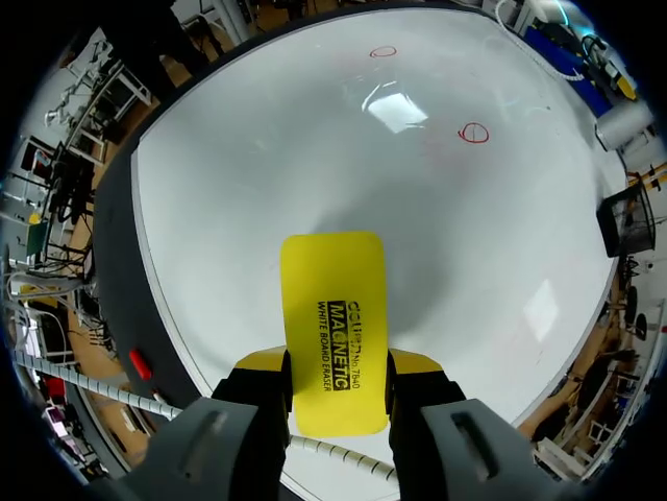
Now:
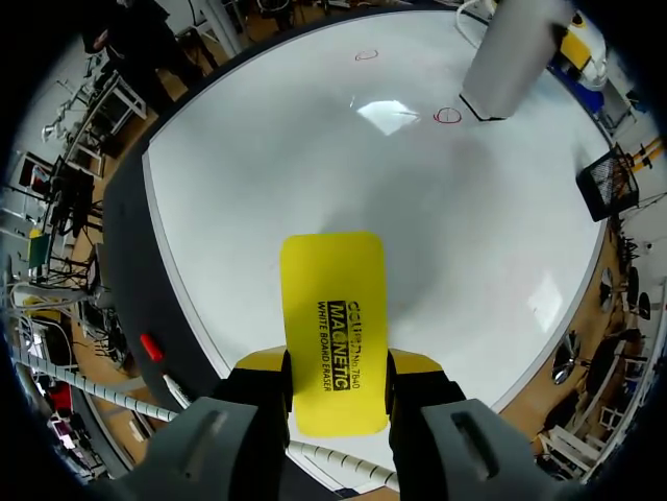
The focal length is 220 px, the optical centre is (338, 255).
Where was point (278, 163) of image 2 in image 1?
[271, 168]
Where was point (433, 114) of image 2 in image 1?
[453, 123]
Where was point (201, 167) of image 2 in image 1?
[189, 166]
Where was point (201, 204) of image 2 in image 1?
[186, 209]
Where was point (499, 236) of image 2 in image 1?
[516, 273]
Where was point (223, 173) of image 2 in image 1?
[211, 176]
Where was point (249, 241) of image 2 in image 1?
[233, 259]
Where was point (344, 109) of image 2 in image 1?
[352, 106]
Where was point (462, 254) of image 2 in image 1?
[474, 293]
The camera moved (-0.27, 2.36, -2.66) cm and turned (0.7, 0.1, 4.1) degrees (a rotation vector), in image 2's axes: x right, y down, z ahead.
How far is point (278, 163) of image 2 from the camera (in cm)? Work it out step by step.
Match in image 1: (271, 168)
Lens distortion: too large to triangulate
Depth ≈ 19.3 cm
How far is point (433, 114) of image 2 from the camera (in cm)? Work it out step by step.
Match in image 1: (453, 123)
Lens distortion: too large to triangulate
Depth ≈ 18.7 cm
